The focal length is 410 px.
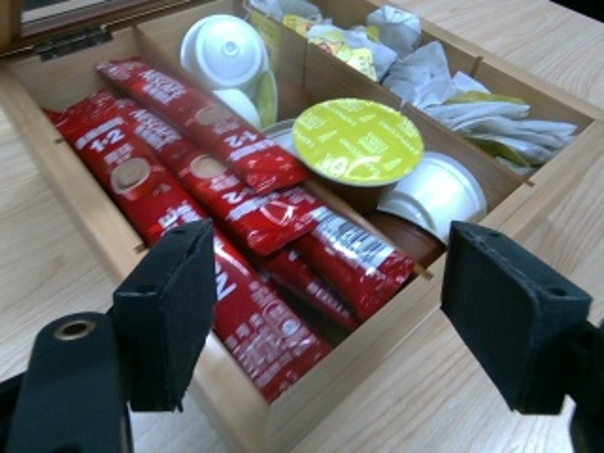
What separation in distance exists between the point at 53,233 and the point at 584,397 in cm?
24.7

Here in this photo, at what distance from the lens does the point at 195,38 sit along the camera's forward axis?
225 mm

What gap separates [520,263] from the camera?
0.256 ft

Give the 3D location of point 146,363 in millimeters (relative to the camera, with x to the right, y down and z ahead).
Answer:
(-24, 22, 64)

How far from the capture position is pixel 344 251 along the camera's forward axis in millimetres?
144

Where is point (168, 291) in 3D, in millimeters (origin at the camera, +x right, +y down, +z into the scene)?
(-22, 11, 65)

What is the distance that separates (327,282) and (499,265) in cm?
7.7

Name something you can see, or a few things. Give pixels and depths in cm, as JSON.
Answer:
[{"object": "yellow-topped capsule", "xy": [357, 140], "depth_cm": 16.3}]

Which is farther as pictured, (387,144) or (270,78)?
(270,78)

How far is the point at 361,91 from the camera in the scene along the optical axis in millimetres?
217

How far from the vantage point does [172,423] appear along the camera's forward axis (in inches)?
6.85

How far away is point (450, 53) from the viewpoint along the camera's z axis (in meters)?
0.241

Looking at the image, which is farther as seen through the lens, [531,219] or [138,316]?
[531,219]

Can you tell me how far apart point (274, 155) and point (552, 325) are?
11.4 cm

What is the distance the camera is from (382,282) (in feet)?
0.458

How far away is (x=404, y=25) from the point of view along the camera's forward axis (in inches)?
9.84

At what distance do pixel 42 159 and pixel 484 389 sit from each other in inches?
8.58

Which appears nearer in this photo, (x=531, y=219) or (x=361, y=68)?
(x=531, y=219)
